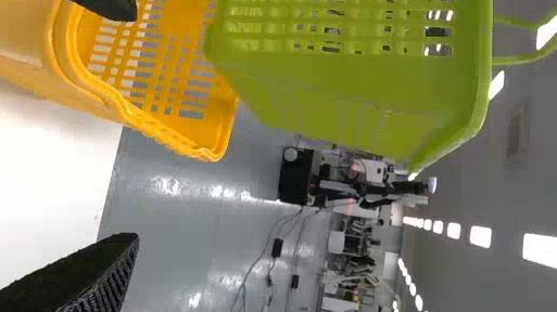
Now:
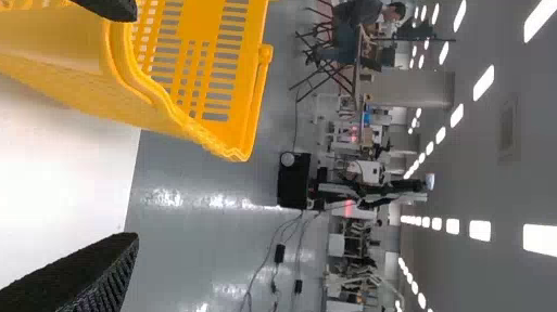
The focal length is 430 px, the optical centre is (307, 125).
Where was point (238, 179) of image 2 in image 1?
[238, 171]
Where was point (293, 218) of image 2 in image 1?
[293, 213]
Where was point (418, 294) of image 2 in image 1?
[416, 295]
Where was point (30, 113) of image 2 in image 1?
[1, 102]
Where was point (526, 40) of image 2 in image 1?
[537, 49]
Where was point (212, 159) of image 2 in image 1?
hidden
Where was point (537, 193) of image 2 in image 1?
[541, 203]
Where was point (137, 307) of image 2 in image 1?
[129, 293]
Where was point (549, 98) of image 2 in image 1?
out of view
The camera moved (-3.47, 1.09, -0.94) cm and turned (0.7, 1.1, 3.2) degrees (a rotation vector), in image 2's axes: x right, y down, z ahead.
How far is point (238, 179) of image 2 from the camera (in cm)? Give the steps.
In image 1: (238, 171)
Lens distortion: small
Without the rotation = (238, 171) rotated by (-0.7, -1.1, -3.2) degrees = (232, 181)
Shift in x = 232 - 238 = -6 px, too small to triangulate
Depth ≈ 324.5 cm
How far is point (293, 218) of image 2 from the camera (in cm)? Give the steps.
In image 1: (293, 213)
Lens distortion: small
Without the rotation = (293, 213) rotated by (-0.7, -1.1, -3.2) degrees = (290, 219)
Shift in x = 290 - 293 = -3 px, too small to triangulate
Depth ≈ 536.1 cm
